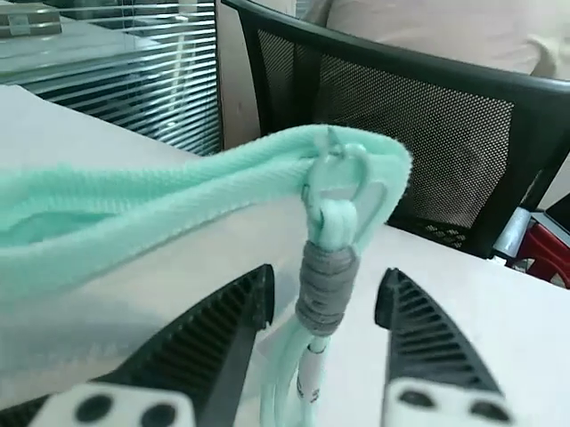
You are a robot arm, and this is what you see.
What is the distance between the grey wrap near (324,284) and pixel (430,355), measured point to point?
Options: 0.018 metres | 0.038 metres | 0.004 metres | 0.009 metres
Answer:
0.038 metres
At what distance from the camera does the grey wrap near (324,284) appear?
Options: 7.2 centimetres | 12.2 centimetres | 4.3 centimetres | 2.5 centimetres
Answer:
12.2 centimetres
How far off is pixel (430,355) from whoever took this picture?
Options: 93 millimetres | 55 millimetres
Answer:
93 millimetres
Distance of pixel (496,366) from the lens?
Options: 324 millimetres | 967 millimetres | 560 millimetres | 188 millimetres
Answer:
324 millimetres
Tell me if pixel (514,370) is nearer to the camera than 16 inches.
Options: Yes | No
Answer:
Yes
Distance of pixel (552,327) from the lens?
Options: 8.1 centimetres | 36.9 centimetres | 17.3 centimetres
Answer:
36.9 centimetres
